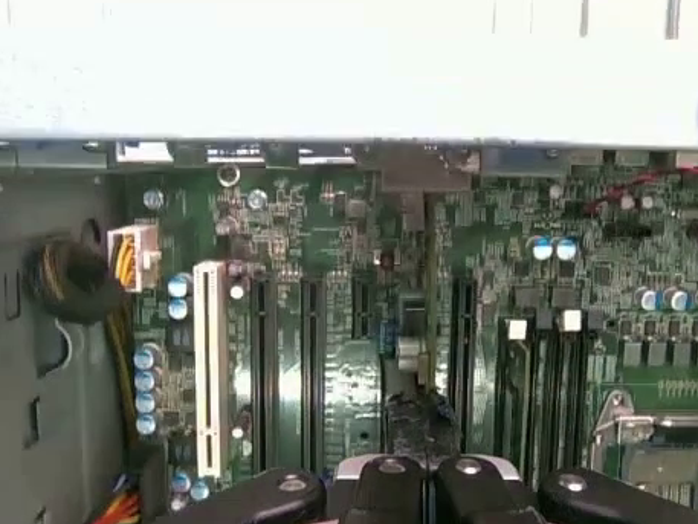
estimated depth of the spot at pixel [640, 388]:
24.8cm.
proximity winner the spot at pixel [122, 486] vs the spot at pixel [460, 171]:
The spot at pixel [460, 171].
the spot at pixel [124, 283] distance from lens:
21.7cm.
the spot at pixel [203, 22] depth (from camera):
24.8cm.
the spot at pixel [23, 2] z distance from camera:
24.8cm.
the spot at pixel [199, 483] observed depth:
25.7cm.
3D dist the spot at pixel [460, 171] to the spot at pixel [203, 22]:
16.2cm.
